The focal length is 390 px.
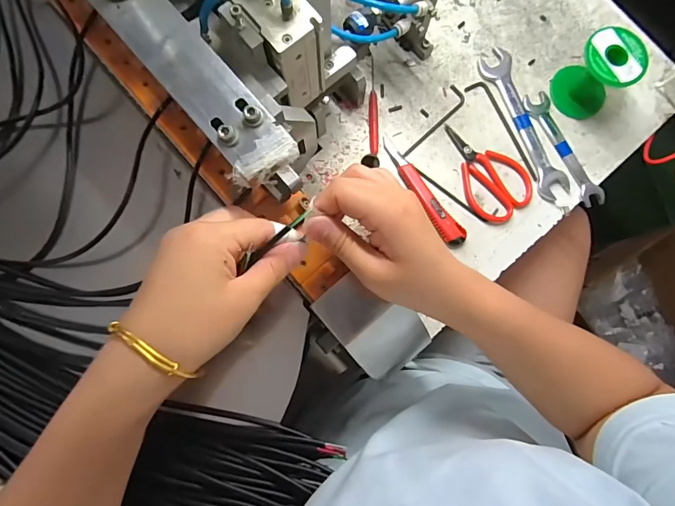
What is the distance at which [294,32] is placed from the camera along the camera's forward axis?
0.936ft

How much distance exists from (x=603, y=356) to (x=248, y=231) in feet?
0.914

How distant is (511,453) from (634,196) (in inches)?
50.53

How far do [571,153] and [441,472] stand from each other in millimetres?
409

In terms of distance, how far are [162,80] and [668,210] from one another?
4.821 ft

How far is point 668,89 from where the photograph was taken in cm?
47.6

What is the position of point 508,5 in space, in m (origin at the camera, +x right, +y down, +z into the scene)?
(0.219, -0.316, 0.496)

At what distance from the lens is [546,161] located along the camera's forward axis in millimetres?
467

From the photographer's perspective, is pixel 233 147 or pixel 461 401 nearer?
pixel 233 147

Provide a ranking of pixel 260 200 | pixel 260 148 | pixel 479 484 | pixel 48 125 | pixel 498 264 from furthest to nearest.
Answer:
1. pixel 498 264
2. pixel 48 125
3. pixel 260 200
4. pixel 260 148
5. pixel 479 484

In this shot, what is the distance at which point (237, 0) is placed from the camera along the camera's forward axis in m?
0.287

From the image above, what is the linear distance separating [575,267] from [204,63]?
560 mm

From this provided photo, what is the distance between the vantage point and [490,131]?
0.472 m

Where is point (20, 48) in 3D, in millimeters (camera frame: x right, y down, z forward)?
(-272, -176, 351)

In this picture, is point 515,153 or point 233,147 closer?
point 233,147

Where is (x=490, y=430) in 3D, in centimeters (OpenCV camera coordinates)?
(15.0, 17.3, 37.5)

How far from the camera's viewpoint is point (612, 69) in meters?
0.410

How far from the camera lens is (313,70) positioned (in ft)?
1.095

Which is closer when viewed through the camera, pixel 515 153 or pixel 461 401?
pixel 461 401

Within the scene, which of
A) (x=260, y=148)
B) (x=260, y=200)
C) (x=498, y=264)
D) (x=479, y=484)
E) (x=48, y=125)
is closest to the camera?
(x=479, y=484)

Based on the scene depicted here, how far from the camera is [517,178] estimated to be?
46.6 cm

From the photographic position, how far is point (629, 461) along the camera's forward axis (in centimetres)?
24.0

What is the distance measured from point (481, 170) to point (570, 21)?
0.782 ft
